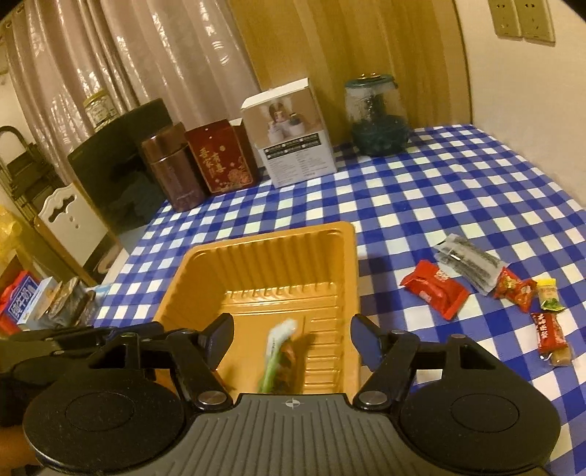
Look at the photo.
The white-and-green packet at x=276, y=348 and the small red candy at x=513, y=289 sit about 0.23m from each other.
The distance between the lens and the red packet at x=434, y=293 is 0.23m.
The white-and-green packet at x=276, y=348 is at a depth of 0.24m.
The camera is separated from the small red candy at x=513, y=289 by 0.19m.
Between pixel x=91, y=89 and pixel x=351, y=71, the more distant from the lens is pixel x=91, y=89.
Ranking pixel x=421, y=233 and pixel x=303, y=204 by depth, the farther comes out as pixel x=303, y=204.
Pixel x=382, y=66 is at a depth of 0.46m.
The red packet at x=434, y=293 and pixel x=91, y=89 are 1.84m apart.
